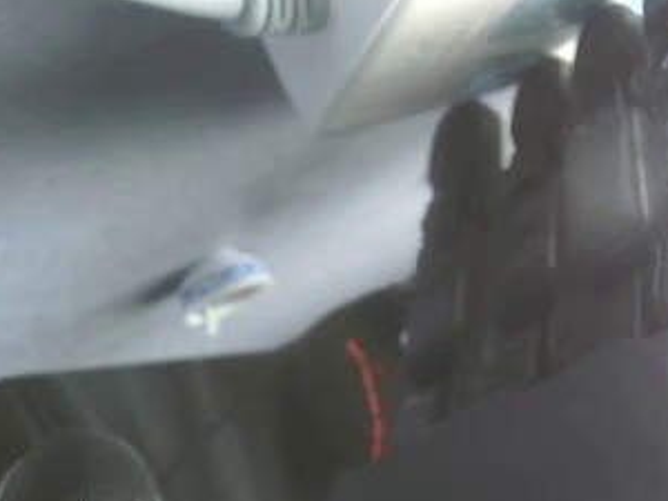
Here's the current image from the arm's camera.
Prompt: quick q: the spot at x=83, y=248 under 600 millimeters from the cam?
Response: Yes.

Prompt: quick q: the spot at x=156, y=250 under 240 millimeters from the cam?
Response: No.

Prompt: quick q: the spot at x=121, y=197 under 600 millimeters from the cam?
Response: Yes.

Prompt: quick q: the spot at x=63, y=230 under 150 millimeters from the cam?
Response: No.

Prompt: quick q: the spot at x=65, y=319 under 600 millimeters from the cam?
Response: Yes.

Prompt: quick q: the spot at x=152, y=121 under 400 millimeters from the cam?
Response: Yes.

